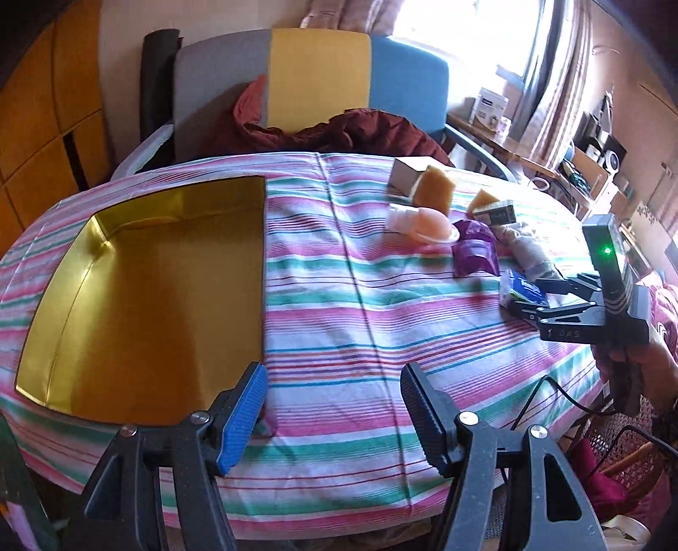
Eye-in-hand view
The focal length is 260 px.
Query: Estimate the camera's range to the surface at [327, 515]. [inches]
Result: ~5.2 in
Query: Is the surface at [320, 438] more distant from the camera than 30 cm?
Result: No
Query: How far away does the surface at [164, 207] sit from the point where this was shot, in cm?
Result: ~27.7 cm
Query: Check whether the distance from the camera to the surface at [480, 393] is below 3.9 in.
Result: No
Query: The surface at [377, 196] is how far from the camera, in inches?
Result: ~14.5 in
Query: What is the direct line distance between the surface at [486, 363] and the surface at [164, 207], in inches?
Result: ~16.4 in
